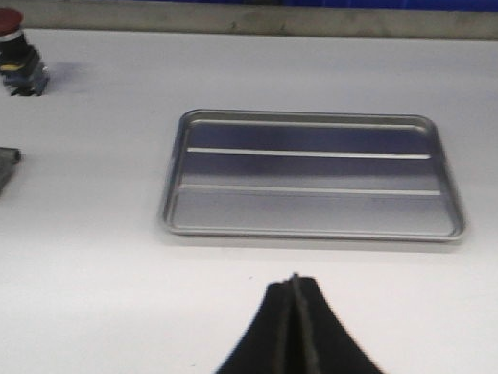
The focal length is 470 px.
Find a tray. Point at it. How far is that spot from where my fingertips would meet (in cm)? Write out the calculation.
Where the fingertips would meet: at (296, 316), depth ≈ 11.7 cm
Tray: at (349, 177), depth ≈ 40.2 cm
Ahead = object depth − fingertip depth = 40.2 − 11.7 = 28.5 cm
Right of the fingertips ≈ 5.3 cm
Down from the fingertips ≈ -3.9 cm
Straight-line distance = √(ahead² + right² + down²) = √(28.5² + 5.3² + (-3.9)²) = 29.2 cm
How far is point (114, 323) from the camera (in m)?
0.309
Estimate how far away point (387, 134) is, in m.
0.440
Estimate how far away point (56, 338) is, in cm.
30.1
